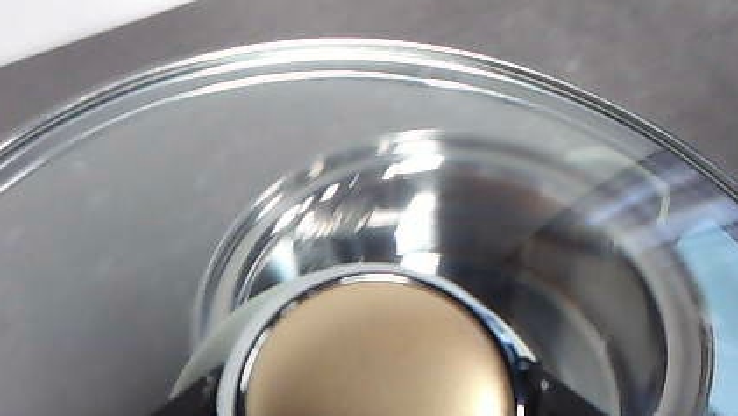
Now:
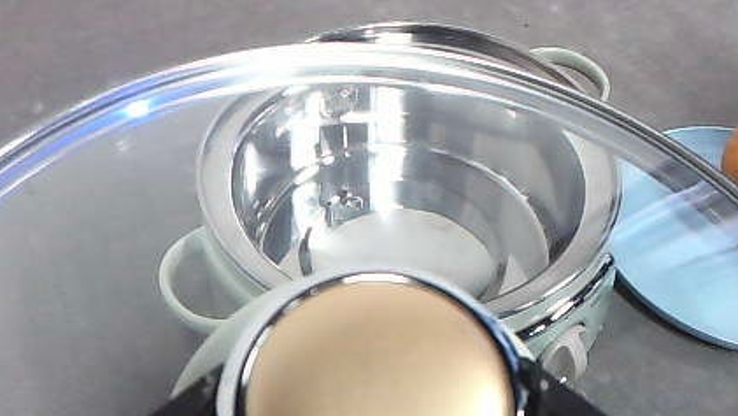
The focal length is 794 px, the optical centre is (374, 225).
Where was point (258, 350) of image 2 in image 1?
moved
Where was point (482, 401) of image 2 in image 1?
moved
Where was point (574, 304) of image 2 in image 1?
out of view
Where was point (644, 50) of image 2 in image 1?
[677, 108]
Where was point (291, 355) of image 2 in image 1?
moved
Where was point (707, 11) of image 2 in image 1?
out of view
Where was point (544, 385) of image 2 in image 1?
on the gripper
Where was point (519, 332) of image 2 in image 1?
out of view
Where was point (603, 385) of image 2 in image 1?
out of view
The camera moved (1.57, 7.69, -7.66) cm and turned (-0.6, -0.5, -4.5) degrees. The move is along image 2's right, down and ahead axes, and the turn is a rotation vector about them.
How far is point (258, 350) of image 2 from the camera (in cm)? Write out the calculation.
Match in image 1: it moved, so can't triangulate
Estimated depth ~ 11.0 cm
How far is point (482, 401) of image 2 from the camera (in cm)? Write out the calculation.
Match in image 1: it moved, so can't triangulate
Estimated depth ~ 10.4 cm
